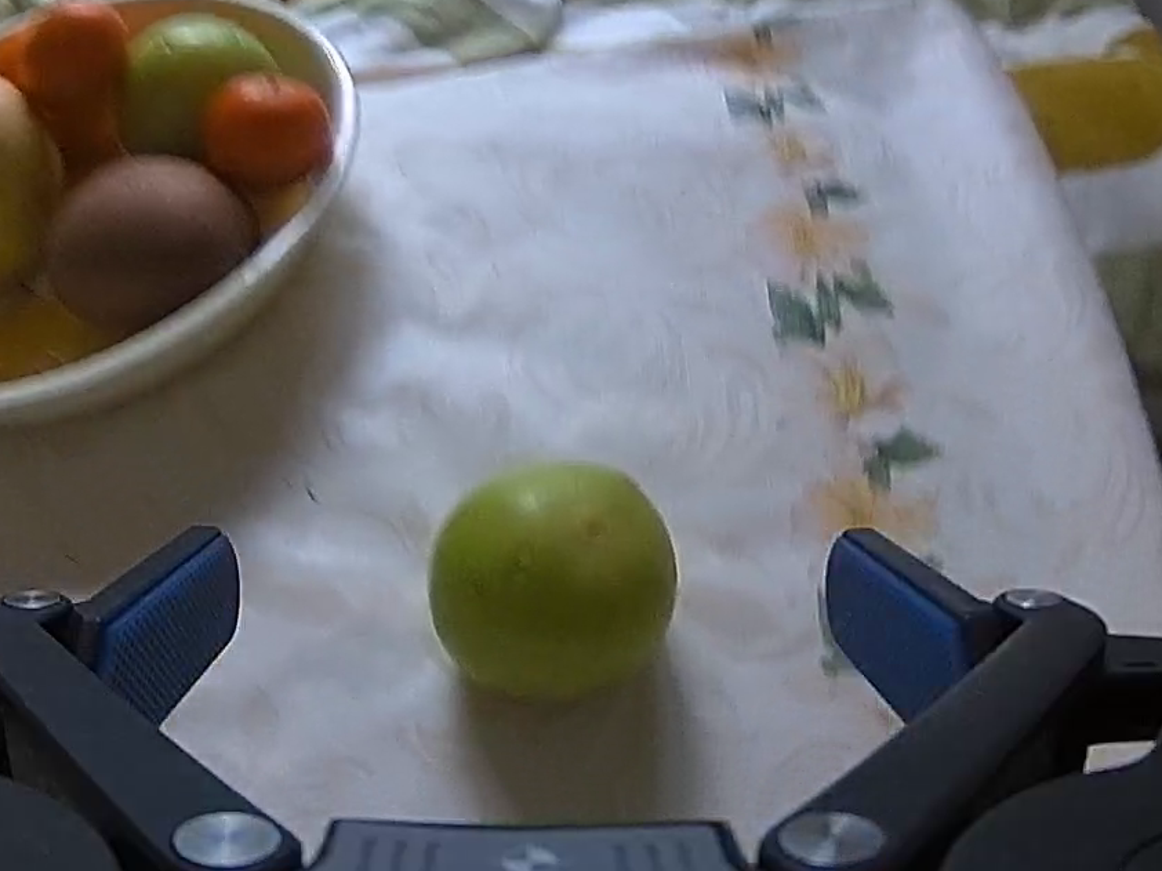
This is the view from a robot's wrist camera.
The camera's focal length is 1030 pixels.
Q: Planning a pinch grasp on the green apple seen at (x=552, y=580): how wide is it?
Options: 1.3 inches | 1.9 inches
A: 1.9 inches
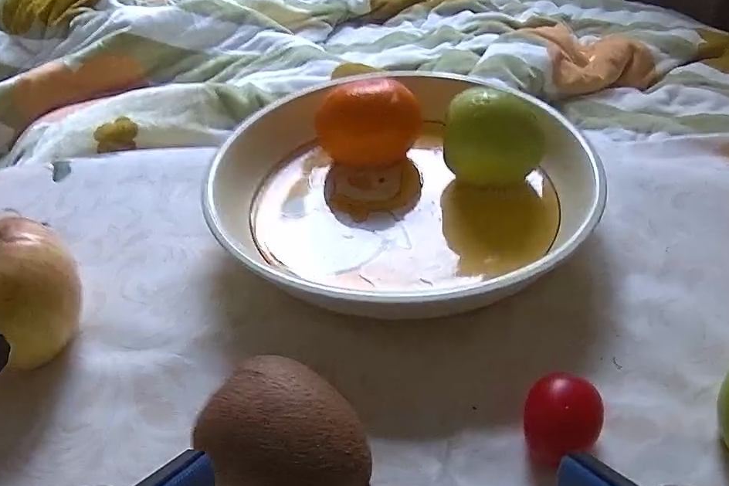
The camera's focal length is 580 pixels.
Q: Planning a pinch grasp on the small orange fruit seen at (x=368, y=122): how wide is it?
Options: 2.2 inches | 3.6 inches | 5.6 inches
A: 2.2 inches
